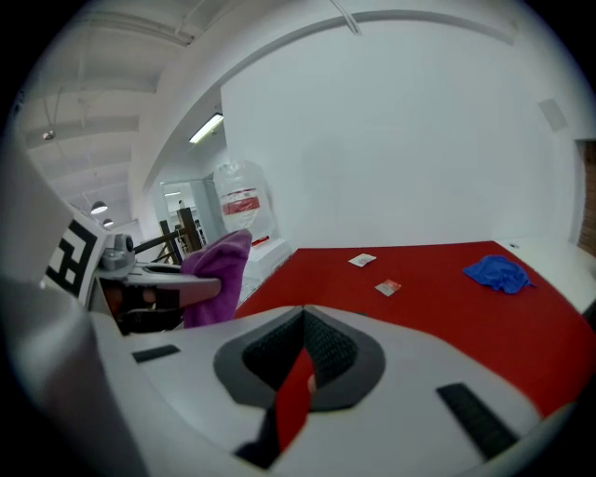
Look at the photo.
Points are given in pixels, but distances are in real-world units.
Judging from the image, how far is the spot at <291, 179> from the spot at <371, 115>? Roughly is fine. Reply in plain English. Close to 53 cm.
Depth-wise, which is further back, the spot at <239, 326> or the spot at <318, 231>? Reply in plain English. The spot at <318, 231> is deeper.
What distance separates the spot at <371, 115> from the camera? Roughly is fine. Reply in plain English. Looks like 50 cm.
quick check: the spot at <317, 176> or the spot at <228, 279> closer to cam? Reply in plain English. The spot at <228, 279> is closer.
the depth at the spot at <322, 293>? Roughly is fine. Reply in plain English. Looks like 47 cm.
